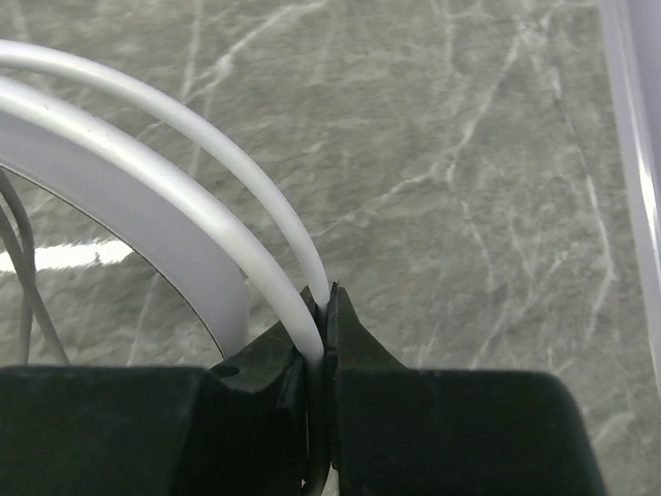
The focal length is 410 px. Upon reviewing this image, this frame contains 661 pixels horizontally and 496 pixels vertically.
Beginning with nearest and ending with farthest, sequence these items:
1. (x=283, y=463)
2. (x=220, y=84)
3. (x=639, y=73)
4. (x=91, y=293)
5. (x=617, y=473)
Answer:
1. (x=283, y=463)
2. (x=91, y=293)
3. (x=220, y=84)
4. (x=617, y=473)
5. (x=639, y=73)

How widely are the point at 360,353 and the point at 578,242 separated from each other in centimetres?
36.9

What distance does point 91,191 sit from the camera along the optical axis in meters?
0.087

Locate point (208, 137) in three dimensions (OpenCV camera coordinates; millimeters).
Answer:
(-33, -27, 103)

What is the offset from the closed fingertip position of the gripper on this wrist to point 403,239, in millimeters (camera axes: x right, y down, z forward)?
(62, -24, 205)

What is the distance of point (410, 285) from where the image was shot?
0.352 metres

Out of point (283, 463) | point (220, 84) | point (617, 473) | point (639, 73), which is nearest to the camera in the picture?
point (283, 463)

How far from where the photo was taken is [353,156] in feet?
1.158

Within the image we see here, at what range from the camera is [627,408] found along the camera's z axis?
0.375 metres

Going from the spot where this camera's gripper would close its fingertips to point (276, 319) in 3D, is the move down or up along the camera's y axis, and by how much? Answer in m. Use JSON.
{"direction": "down", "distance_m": 0.042}

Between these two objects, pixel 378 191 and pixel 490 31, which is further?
pixel 490 31

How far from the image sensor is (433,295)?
1.163ft

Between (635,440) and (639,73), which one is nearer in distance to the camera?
(635,440)

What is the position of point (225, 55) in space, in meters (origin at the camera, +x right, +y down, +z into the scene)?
(-0.095, -0.162, 0.343)

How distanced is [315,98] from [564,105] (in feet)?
0.788

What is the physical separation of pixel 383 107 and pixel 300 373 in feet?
1.065

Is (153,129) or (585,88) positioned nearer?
(153,129)

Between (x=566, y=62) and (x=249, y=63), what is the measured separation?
303 millimetres

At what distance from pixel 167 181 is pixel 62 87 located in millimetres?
330

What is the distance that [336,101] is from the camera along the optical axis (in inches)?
13.95

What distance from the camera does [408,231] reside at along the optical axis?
355mm

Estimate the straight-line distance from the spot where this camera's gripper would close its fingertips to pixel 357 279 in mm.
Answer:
198

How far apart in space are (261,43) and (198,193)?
319 millimetres

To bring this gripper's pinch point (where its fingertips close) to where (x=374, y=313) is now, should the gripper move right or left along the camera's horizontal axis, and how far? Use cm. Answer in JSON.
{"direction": "right", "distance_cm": 3.6}

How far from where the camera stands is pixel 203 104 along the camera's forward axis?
337 millimetres

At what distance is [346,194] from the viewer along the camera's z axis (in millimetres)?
350

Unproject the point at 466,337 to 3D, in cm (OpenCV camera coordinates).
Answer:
(11.3, 8.0, 35.6)
